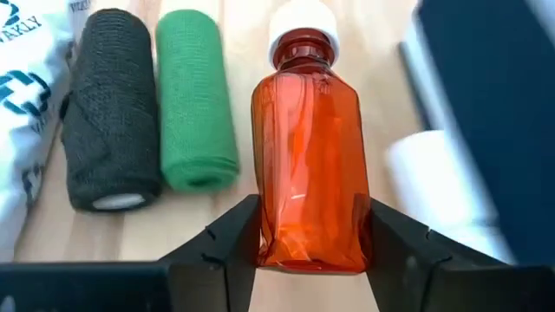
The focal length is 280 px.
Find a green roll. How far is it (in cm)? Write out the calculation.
Location: (195, 99)
Opposite edges: (157, 97), (229, 94)
Size in the image = sqrt((229 - 157)**2 + (97 - 94)**2) = 72 px
Physical size ~ 3.9 cm
Distance = focal length * physical size / size in the image = 280 * 3.9 / 72 = 15.2 cm
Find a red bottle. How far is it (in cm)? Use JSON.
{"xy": [310, 187], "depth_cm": 8.9}
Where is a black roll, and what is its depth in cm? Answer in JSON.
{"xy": [110, 109], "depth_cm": 13.4}
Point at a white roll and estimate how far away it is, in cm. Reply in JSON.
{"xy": [434, 177], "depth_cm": 14.6}
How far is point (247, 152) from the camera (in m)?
0.178
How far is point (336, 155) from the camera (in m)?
0.092
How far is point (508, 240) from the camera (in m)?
0.132
